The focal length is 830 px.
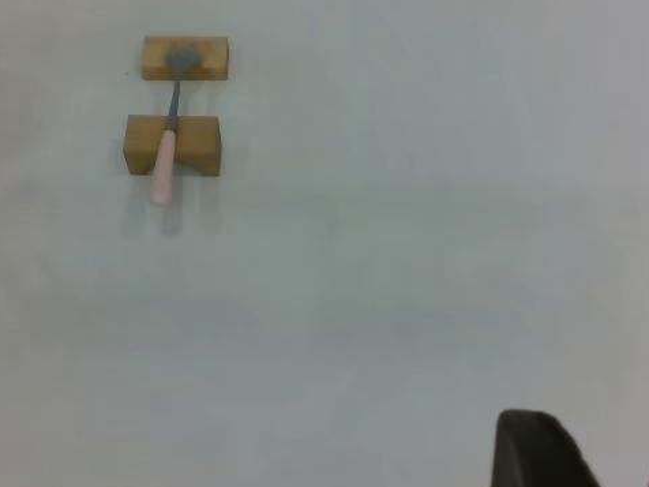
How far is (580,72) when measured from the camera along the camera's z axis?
61.9 centimetres

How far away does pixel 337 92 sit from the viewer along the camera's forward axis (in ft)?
1.97

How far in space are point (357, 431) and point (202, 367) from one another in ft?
0.32

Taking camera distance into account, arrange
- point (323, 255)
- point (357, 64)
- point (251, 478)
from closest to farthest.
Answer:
point (251, 478) → point (323, 255) → point (357, 64)

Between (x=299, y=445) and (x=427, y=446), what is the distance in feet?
0.24

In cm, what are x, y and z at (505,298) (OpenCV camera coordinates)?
(11.2, 3.4, 52.7)

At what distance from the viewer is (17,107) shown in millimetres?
580

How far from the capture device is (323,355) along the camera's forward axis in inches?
19.71

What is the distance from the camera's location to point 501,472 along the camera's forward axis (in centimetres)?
11.8

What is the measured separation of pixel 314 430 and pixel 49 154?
26.2 cm

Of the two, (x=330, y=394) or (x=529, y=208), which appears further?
(x=529, y=208)

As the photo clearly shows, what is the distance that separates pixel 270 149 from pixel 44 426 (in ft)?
0.77

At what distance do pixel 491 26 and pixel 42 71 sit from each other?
0.34 metres

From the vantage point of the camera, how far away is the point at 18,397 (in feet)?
1.56

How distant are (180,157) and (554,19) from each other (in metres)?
0.31

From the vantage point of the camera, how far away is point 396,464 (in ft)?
1.55

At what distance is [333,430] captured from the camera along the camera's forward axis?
47.8 cm

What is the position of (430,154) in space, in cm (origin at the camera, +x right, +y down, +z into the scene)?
(7.3, -6.1, 57.8)

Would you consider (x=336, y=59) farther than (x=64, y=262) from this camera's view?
Yes

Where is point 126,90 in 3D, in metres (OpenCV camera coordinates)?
(-0.143, -0.110, 0.592)

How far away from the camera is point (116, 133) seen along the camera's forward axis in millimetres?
574

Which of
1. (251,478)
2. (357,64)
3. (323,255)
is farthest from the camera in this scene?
(357,64)

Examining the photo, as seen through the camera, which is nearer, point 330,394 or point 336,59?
point 330,394
